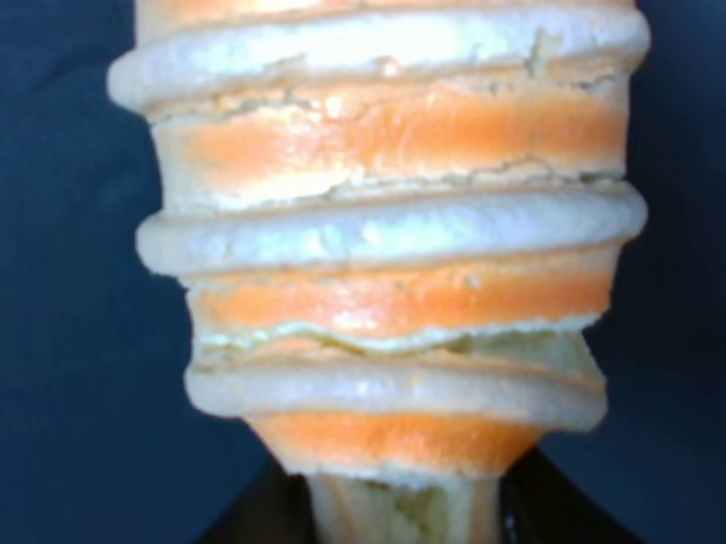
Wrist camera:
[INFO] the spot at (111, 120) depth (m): 0.215
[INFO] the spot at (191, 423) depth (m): 0.242
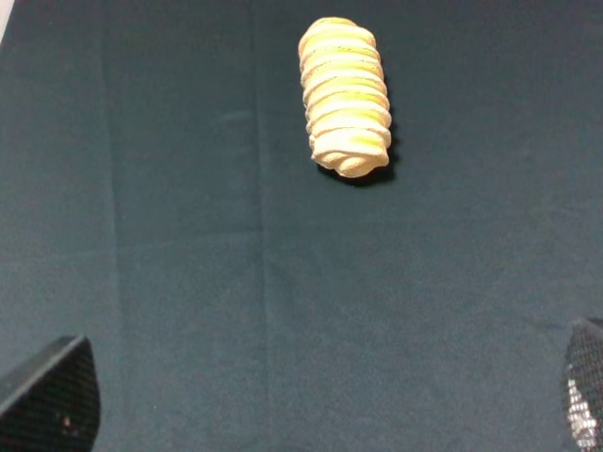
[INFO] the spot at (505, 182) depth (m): 0.426
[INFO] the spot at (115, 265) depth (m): 0.416
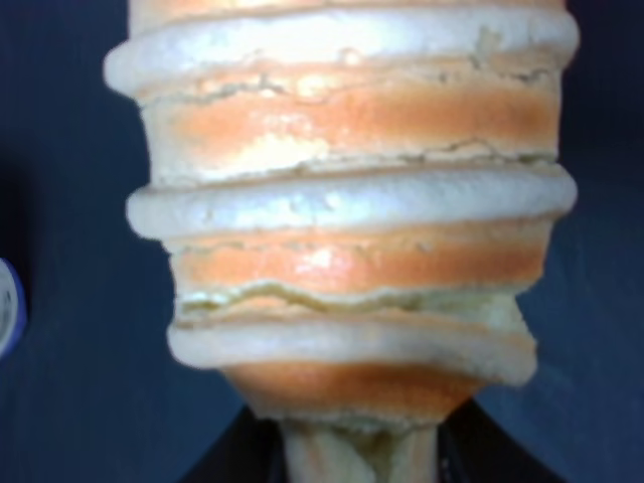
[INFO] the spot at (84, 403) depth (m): 0.338
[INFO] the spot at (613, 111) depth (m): 0.270
